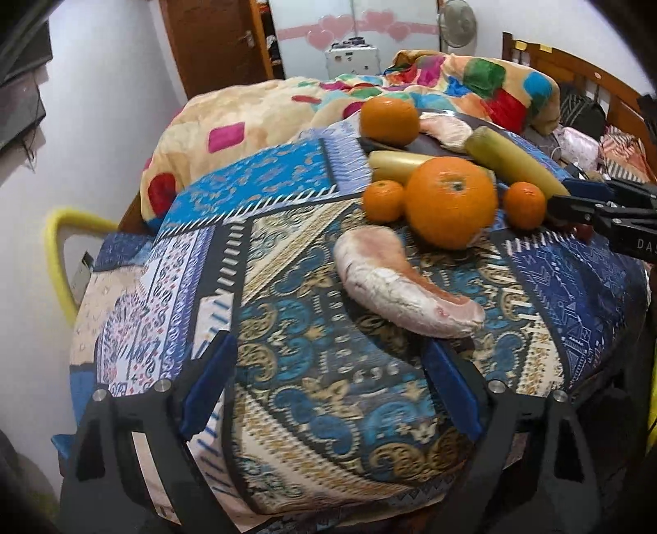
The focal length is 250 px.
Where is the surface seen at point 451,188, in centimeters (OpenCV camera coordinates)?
(7.1, -4.4, 13.0)

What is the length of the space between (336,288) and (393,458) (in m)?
0.100

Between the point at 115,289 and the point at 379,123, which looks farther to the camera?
the point at 115,289

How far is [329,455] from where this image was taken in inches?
3.43

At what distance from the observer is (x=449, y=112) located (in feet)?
0.986

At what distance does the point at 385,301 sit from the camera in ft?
0.351

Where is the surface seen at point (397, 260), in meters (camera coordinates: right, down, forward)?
(0.035, -0.002, 0.127)

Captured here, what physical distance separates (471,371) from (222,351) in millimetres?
97

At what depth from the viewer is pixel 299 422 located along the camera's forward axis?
3.90 inches

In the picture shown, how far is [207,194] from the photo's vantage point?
26.5 centimetres

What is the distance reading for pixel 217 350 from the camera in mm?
92

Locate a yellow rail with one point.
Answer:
(55, 248)

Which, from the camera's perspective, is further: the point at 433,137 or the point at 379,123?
the point at 433,137

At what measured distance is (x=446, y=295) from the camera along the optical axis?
103mm

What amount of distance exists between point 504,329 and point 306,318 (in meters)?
0.113

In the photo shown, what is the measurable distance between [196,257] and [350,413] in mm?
171

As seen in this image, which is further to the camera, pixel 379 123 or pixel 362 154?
pixel 362 154

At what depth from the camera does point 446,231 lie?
0.136 meters

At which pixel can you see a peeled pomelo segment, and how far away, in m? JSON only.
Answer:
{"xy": [403, 288], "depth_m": 0.106}
